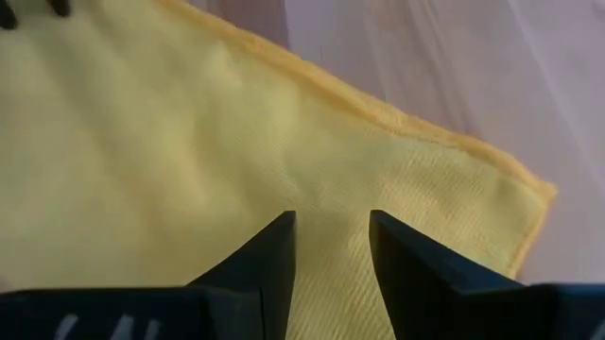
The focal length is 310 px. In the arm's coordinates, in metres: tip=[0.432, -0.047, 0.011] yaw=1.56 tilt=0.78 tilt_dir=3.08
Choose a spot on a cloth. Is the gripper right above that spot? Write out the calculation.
Cloth: at (181, 133)
Going straight down, the gripper lands at: (330, 234)
Error right in the image ~ -0.066 m
Error up in the image ~ 0.044 m
Image right, in the arm's axes = (cos(yaw), sin(yaw)) = (cos(1.56), sin(1.56)) = (0.011, 1.000)
Image up, in the arm's axes = (-sin(yaw), cos(yaw)) = (-1.000, 0.011)
Move = error right * image right + error up * image up = -0.066 * (0.011, 1.000) + 0.044 * (-1.000, 0.011) = (-0.045, -0.066) m
Goal = tip + move = (0.432, -0.047) + (-0.045, -0.066) = (0.387, -0.113) m
Distance to move = sqrt((-0.045)**2 + (-0.066)**2) = 0.080 m
Lined up (within 0.02 m)? 0.080 >= 0.02, so no
